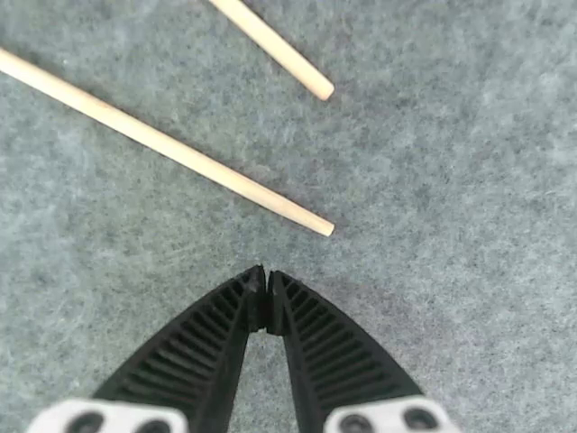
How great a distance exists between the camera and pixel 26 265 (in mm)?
126

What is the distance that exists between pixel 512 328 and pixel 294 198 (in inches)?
3.74

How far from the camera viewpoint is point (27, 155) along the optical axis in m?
0.121

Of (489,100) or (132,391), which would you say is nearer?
(132,391)

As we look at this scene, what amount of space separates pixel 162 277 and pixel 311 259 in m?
0.049

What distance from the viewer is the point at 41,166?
0.122 meters

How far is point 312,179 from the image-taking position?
133mm

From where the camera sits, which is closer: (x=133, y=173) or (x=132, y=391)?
(x=132, y=391)

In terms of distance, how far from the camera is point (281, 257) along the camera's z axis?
0.445 feet

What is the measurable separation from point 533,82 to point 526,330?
88 millimetres

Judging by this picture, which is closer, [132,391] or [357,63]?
[132,391]

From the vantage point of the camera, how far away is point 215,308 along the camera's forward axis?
0.355ft

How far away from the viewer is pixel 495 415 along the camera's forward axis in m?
0.156

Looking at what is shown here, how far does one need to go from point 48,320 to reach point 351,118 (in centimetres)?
11.5

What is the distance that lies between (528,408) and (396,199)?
0.099 metres

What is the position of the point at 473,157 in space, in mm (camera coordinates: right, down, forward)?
(63, -19, 138)

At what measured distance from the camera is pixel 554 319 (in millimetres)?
153

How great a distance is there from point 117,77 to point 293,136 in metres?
0.055

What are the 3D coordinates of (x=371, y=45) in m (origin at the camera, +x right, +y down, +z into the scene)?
(0.027, -0.052, 0.128)

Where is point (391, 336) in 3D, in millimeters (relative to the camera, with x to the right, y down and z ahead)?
(38, 43, 145)

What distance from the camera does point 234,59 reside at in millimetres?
124
